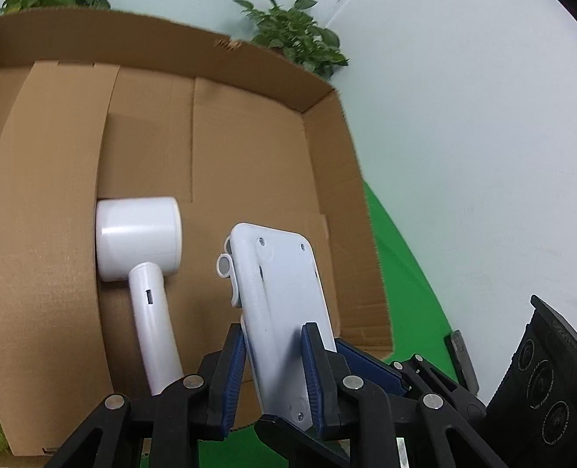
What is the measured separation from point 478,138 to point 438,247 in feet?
0.986

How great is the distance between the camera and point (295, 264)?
5.85 inches

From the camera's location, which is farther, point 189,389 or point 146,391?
point 146,391

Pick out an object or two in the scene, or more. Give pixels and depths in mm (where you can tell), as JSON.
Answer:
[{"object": "white wall", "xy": [492, 133]}, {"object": "white hair dryer", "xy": [144, 264], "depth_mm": 153}, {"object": "open cardboard box", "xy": [331, 103], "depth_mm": 342}, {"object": "cardboard divider", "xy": [41, 264]}]

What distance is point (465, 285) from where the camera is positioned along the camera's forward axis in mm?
533

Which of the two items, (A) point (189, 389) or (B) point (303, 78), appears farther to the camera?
(B) point (303, 78)

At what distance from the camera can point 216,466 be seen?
0.153 meters

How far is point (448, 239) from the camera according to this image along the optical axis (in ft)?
1.889

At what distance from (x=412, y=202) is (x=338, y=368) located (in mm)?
660

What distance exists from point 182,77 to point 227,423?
332mm

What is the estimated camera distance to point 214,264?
233 millimetres

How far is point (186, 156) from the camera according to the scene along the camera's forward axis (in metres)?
0.245

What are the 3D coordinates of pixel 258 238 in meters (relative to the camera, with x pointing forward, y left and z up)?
(0.134, 0.015, -0.002)

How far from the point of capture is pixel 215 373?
0.265ft

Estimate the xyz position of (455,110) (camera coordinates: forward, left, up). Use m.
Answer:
(0.542, -0.434, 0.333)

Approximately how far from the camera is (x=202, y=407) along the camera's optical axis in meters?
0.066

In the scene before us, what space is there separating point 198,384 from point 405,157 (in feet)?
2.430

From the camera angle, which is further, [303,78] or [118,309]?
[303,78]
